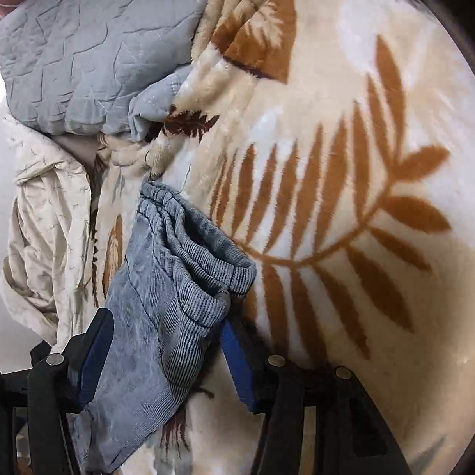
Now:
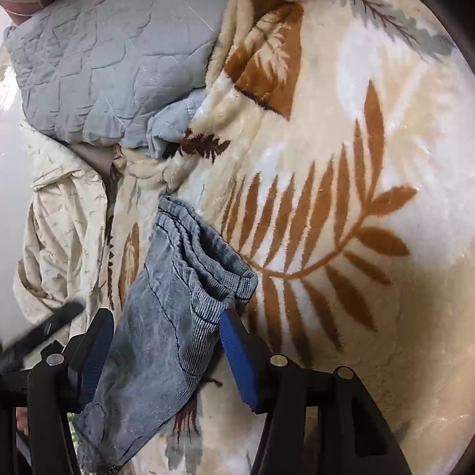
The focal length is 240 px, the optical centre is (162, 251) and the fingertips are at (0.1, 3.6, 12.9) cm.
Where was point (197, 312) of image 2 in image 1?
[186, 312]
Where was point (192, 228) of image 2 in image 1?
[175, 211]
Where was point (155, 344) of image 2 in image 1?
[138, 347]
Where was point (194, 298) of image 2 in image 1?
[182, 294]
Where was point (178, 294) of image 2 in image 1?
[159, 289]
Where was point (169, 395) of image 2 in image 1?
[154, 405]
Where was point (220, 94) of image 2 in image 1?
[207, 67]
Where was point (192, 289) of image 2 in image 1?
[179, 283]
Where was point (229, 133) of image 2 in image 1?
[218, 108]
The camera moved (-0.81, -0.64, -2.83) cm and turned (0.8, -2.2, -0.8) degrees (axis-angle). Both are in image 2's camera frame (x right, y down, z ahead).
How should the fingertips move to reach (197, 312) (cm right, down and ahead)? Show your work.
Match in image 1: (186, 312)
Lens distortion: small
Corrected for the turn = (186, 312) rotated by (-0.8, 2.2, 0.8) degrees = (195, 316)
Parallax in y = 316 - 312 = 4 px, too small to triangulate
Depth ≈ 14.6 cm
Right of the camera = (x - centre x) * depth / focal length = (197 - 162) * 14.6 / 240 = 2.1 cm
Down from the camera = (y - centre y) * depth / focal length = (312 - 251) * 14.6 / 240 = 3.7 cm
Offset = (right, down, depth) - fingertips = (2.1, 3.7, 14.6) - (0.1, 3.6, 12.9) = (2.0, 0.1, 1.7) cm
Would the fingertips close on that exact spot? no
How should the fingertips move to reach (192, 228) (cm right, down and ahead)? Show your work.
Match in image 1: (175, 211)
Lens distortion: small
Corrected for the turn = (175, 211) rotated by (-0.8, 2.2, 0.8) degrees = (185, 215)
Parallax in y = 215 - 228 = -13 px
Pixels from centre = 215 - 251 = -36 px
Depth = (focal length * move down - pixels from centre * move ahead) / parallax = (240 * (-0.64) - (-36) * (-2.83)) / (-13) = (-153.6 - 101.88) / (-13) = -255.48 / (-13) = 19.7 cm
Right of the camera = (x - centre x) * depth / focal length = (192 - 162) * 19.7 / 240 = 2.5 cm
Down from the camera = (y - centre y) * depth / focal length = (228 - 251) * 19.7 / 240 = -1.9 cm
Offset = (right, down, depth) - fingertips = (2.5, -1.9, 19.7) - (0.1, 3.6, 12.9) = (2.4, -5.5, 6.8) cm
Would the fingertips close on that exact spot? no
